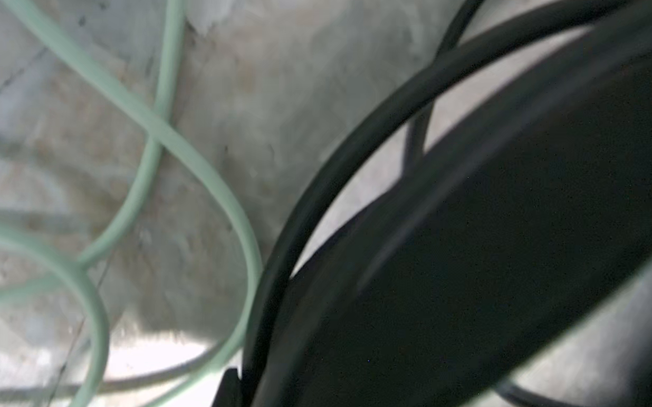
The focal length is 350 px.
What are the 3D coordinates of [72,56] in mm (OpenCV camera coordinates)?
(-54, -29, 65)

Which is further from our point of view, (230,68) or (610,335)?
(610,335)

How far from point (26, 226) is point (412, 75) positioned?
0.103 meters

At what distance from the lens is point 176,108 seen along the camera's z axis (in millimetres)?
79

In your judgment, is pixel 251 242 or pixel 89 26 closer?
pixel 89 26

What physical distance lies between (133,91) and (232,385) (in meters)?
0.069

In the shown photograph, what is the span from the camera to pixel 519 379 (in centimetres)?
14.1

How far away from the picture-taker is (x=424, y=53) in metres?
0.094

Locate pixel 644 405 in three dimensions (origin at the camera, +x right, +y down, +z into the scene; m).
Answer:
(0.112, 0.067, 0.159)

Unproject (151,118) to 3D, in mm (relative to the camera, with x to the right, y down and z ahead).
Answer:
(-40, -18, 74)

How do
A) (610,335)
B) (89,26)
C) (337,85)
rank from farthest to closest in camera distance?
(610,335) → (337,85) → (89,26)

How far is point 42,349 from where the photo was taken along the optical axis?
0.086m

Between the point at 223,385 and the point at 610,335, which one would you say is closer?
the point at 223,385

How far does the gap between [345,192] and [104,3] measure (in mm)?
72

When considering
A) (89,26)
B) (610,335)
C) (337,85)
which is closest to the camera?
(89,26)

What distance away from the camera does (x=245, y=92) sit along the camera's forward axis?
83 mm

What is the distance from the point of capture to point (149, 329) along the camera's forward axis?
9.4cm

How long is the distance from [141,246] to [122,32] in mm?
49

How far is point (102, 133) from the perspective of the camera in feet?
0.246

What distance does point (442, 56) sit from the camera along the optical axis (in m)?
0.092

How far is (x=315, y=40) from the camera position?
3.33 inches

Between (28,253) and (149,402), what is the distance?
0.055 m

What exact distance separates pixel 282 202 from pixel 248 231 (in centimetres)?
1.1
